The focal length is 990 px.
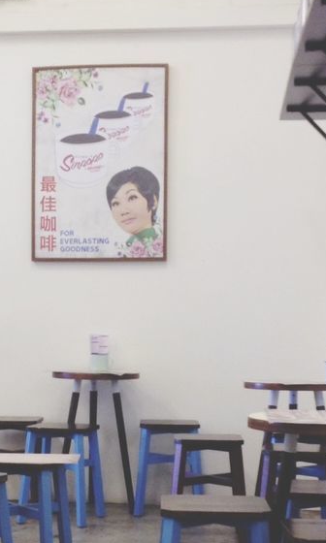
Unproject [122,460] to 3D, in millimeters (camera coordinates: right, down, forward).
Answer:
(-241, 1128, 5837)

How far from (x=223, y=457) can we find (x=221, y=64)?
239 cm

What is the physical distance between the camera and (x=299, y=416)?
112 inches

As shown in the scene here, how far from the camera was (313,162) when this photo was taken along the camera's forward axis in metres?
6.01

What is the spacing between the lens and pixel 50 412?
612 cm

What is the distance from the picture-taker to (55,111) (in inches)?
244

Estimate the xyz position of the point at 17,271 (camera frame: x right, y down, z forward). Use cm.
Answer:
(-91, 0, 619)

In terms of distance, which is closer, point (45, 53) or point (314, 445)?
point (314, 445)

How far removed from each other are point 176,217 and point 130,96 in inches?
31.2

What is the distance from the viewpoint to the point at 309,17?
11.9 ft

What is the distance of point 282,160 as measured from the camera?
6037mm

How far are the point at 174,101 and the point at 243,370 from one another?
1703 millimetres

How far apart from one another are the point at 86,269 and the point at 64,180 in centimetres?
56

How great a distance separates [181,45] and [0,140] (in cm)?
127

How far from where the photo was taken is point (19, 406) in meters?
6.13

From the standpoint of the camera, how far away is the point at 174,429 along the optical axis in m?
5.33

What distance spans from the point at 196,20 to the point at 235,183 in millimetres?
1006

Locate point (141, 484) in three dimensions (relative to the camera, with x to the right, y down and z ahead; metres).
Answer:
(-0.12, 1.19, 5.43)

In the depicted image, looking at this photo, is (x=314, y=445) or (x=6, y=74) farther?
(x=6, y=74)

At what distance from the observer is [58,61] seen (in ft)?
20.4

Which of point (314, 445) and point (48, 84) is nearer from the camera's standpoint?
point (314, 445)
